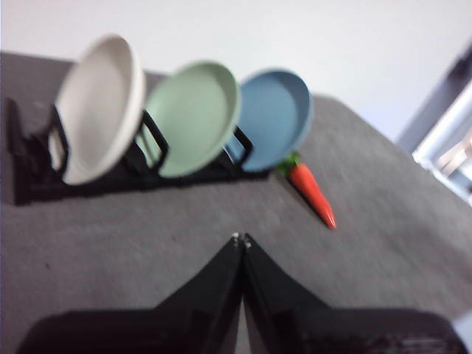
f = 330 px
> I'd like the distance from the camera to the rack at pixel (35, 181). Round it.
Looking through the camera, the rack at pixel (35, 181) is about 16 inches away.
> State whether the rack at pixel (35, 181) appears left or right of the gripper.
The lateral correction needed for the rack at pixel (35, 181) is to the left.
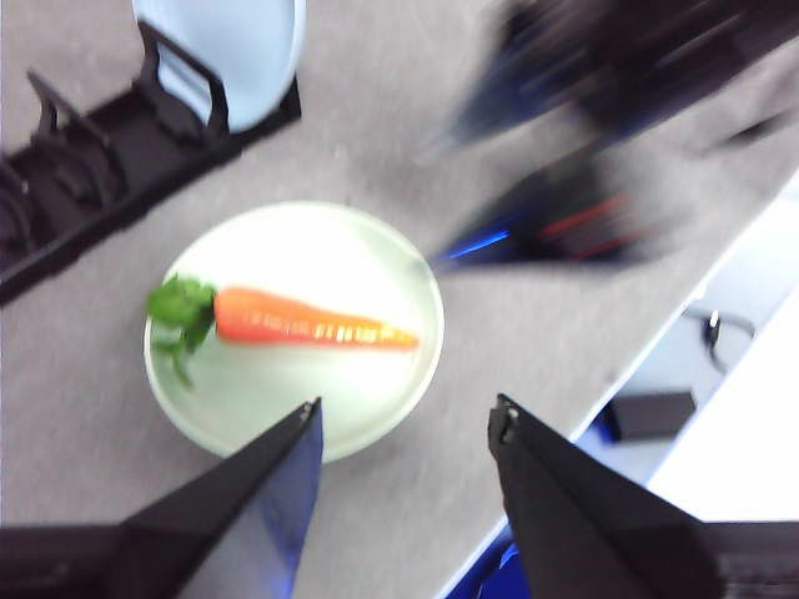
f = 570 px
> I'd like the distance from the camera to the cream-white plate at pixel (328, 256). Round it.
Looking through the camera, the cream-white plate at pixel (328, 256) is about 18 inches away.
> State whether the cream-white plate at pixel (328, 256) appears left or right of the gripper.
The lateral correction needed for the cream-white plate at pixel (328, 256) is to the left.
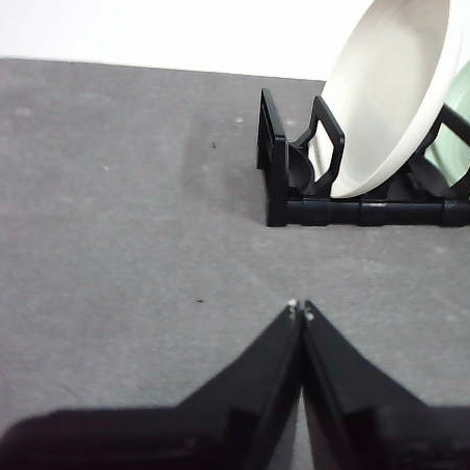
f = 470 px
> I'd like the distance from the camera to the rack at pixel (418, 195). Round it.
Looking through the camera, the rack at pixel (418, 195) is about 17 inches away.
> State whether the rack at pixel (418, 195) appears left or right of the gripper.
The lateral correction needed for the rack at pixel (418, 195) is to the right.
